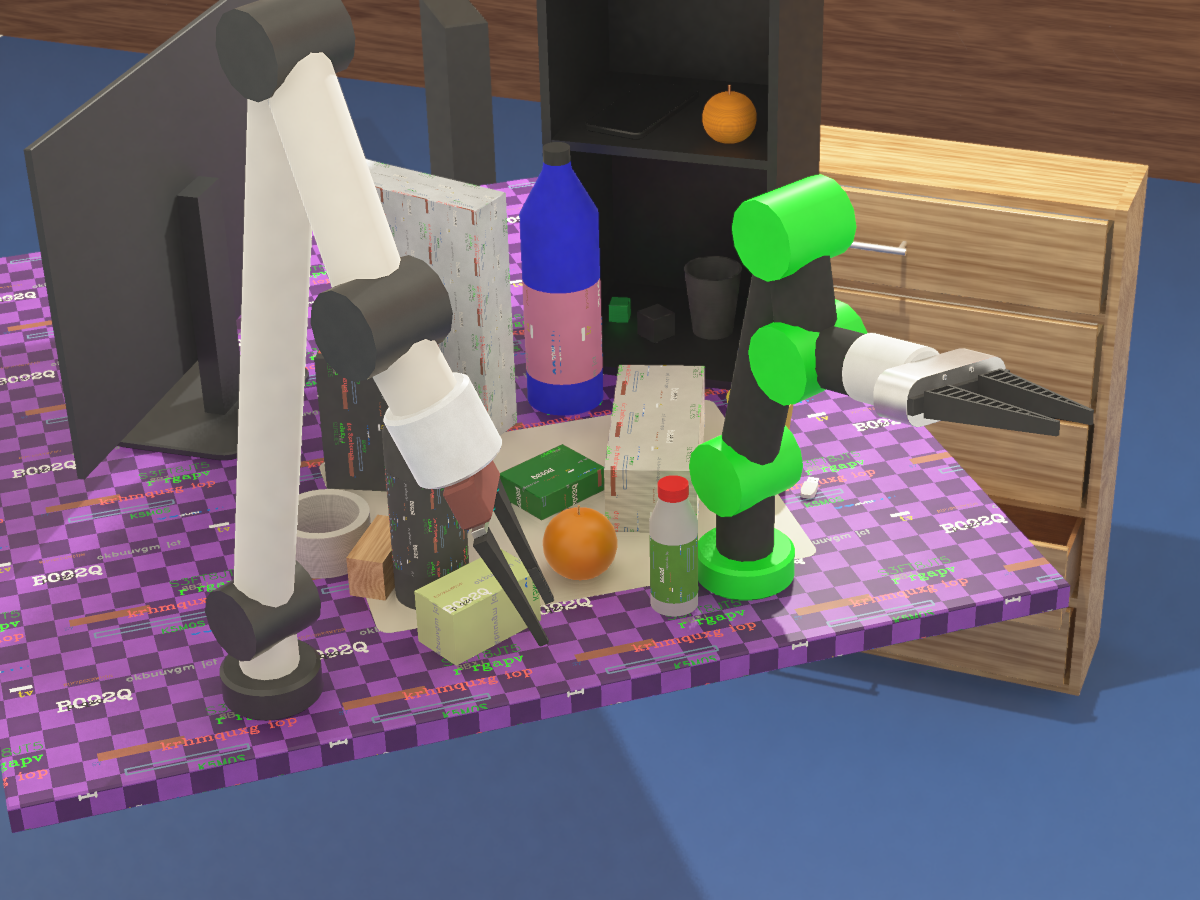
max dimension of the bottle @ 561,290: 1.0 feet.
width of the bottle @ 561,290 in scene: 0.3 feet.
